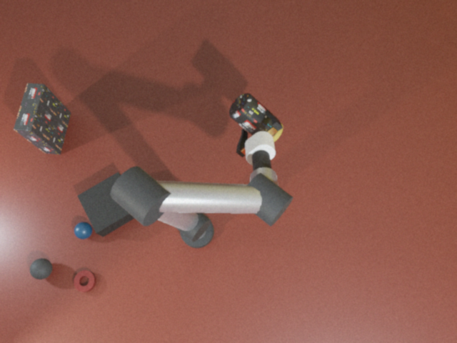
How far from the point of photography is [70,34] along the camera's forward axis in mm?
1677

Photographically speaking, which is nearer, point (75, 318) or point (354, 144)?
point (75, 318)

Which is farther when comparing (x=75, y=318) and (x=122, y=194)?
(x=75, y=318)

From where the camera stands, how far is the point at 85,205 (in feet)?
4.496

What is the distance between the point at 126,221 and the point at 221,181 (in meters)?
0.340

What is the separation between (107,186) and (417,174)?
1018mm

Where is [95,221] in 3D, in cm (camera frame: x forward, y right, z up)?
(135.0, -42.3, -16.0)

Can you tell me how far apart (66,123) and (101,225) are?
0.433 m

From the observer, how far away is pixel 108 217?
4.435ft

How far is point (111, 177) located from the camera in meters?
1.395

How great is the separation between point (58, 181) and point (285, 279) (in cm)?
83.9

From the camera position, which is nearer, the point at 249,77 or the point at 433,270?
the point at 433,270

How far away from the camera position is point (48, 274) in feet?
4.380

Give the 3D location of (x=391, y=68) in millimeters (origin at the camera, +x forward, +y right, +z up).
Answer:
(1531, 588, 372)

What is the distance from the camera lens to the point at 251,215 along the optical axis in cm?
139.1

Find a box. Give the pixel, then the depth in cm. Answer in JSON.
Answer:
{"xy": [42, 118], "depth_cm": 137.3}

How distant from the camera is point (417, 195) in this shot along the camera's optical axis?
1375 mm

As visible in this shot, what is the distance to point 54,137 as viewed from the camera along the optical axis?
1.459 m
